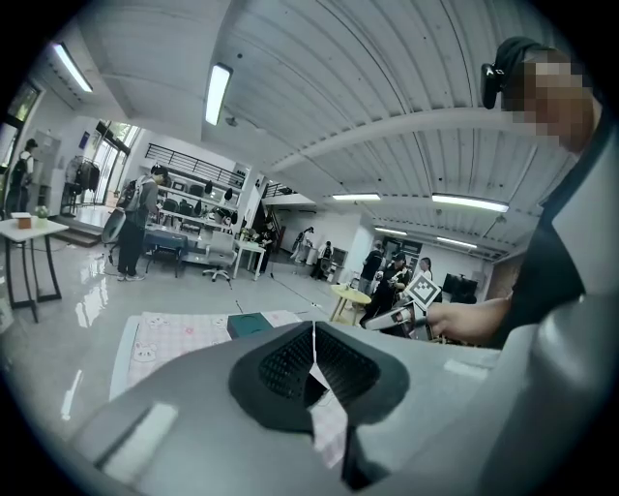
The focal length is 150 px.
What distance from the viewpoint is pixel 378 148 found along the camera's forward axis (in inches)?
71.84

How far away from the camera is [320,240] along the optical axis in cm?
538.9

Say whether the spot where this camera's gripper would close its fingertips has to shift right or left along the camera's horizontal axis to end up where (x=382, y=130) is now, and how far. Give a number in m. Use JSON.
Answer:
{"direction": "right", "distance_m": 0.799}

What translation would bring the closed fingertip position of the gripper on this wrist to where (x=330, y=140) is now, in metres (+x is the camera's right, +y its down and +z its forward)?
(0.267, -1.690, 1.776)

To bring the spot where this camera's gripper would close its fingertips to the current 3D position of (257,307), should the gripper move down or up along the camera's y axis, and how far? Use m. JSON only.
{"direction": "down", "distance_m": 0.845}

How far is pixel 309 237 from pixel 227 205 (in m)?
3.414

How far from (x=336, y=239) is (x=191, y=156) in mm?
8497

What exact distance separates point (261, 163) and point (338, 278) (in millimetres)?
4233

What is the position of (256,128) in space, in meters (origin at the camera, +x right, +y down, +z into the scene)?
(-0.793, -1.758, 1.678)

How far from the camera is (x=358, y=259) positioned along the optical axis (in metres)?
5.159

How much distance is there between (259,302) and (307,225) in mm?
3961

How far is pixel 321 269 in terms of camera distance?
5.036 m

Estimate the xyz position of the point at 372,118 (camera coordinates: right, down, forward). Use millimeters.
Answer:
(731, -1581, 1332)

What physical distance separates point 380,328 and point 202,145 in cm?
421.0

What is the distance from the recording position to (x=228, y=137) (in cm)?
238.7

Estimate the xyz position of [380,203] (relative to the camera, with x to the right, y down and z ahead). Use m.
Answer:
(1.728, -1.170, 3.403)

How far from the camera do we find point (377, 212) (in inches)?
179.51

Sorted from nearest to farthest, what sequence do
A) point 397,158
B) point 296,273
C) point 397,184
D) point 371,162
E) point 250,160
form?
point 397,158
point 371,162
point 397,184
point 250,160
point 296,273

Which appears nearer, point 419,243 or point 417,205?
point 417,205

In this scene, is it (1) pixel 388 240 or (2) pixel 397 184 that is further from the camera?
(1) pixel 388 240

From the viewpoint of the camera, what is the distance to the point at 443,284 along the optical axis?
13.862ft

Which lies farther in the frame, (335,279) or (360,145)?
(335,279)

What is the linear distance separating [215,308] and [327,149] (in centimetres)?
284.7

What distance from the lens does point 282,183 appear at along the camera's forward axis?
3.896 metres

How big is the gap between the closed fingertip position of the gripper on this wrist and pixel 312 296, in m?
3.363

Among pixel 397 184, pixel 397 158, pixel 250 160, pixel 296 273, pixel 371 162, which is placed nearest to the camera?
pixel 397 158

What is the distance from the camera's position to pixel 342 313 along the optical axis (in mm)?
2806
